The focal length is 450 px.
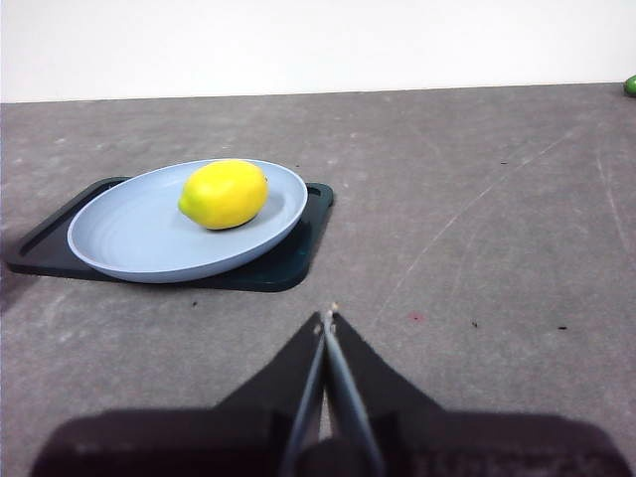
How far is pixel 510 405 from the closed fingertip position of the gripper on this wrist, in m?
0.161

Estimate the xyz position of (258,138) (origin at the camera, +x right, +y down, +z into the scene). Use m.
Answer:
(-0.090, -0.133, 0.602)

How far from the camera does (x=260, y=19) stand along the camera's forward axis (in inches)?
27.94

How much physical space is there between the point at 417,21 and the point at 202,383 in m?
0.619

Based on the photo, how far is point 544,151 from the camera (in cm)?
49.3

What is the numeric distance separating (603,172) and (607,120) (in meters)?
0.156

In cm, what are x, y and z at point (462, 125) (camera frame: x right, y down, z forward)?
(17.6, -14.3, 57.8)

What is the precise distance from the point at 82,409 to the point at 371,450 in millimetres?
244

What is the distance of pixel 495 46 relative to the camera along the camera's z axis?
680 mm

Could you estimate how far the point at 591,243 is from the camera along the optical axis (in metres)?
0.348

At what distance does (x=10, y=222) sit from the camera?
1.495 feet

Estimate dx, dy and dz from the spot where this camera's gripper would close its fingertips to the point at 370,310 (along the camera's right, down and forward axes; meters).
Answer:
(0.029, 0.021, 0.184)

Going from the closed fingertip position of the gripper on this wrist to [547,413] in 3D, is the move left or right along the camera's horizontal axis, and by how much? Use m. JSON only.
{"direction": "right", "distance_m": 0.113}

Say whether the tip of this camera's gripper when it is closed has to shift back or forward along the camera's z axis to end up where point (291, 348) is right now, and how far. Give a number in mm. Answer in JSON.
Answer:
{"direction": "back", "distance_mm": 20}

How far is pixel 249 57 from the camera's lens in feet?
2.445

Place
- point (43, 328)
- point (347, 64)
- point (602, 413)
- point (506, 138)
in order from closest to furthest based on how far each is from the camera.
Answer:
point (602, 413) → point (43, 328) → point (506, 138) → point (347, 64)

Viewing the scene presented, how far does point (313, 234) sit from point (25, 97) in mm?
775

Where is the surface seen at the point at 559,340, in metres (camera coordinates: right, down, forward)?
(0.141, 0.062, 0.272)

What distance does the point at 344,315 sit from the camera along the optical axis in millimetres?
305

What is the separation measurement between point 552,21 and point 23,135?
2.645 ft

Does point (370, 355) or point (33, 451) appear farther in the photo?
point (33, 451)

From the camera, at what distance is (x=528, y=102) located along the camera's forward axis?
2.069 ft

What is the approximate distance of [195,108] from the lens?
0.736 meters

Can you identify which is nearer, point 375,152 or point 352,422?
point 352,422

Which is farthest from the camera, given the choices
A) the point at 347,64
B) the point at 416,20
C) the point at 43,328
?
the point at 347,64

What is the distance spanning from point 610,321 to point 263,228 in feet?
0.860

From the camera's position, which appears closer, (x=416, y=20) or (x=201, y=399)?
(x=201, y=399)
